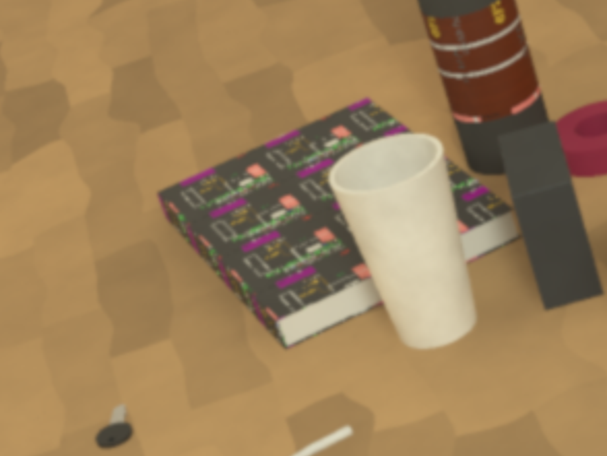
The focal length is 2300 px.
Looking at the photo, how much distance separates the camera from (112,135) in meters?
1.736

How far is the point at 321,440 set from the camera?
126.3 centimetres

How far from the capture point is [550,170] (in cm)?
130.1

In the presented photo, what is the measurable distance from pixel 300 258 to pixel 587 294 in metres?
0.197

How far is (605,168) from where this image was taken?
1.441m

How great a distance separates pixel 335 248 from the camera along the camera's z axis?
1421 mm

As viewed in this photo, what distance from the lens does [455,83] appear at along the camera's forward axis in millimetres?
1464

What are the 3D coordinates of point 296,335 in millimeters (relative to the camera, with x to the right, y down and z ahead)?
(-4, 64, 1375)

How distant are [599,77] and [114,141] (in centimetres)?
37.9

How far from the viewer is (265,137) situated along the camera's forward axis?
1649 millimetres

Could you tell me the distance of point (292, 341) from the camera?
1375 mm

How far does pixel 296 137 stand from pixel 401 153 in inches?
10.48

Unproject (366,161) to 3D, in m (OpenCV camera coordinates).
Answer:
(0.036, -0.038, 1.324)

